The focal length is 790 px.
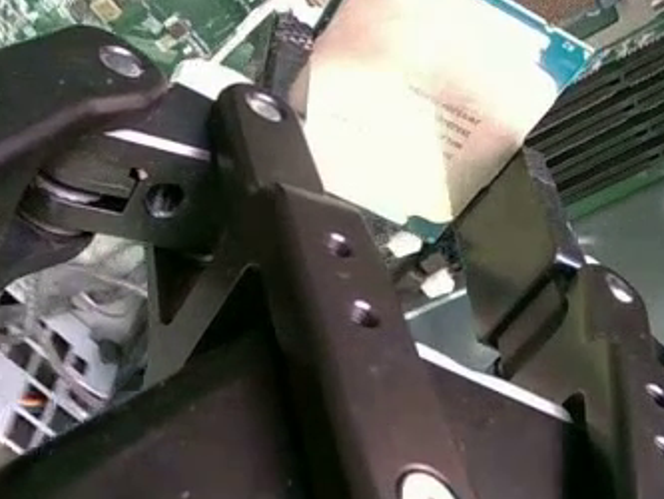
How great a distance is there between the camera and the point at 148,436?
66 mm

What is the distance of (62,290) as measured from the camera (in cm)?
30.5

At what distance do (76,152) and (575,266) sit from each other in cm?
7.9

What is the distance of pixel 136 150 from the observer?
101mm

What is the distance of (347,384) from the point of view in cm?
7.1

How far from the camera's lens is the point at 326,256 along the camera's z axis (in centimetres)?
8.5

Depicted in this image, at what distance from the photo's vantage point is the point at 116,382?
1.079ft

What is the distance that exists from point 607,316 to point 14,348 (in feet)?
0.767

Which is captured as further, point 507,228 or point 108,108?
point 507,228

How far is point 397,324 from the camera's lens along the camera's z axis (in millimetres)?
82

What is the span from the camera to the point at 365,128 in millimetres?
142

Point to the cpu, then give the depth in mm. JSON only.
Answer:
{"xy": [431, 90], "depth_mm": 140}

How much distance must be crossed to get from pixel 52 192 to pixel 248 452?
0.049 metres

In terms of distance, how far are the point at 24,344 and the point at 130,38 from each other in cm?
13.1

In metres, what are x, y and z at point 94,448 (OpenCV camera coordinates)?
(-0.019, 0.016, 0.064)

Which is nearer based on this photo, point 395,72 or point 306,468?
point 306,468

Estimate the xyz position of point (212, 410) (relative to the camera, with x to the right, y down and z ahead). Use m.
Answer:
(-0.011, 0.014, 0.071)

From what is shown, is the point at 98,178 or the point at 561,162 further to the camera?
the point at 561,162
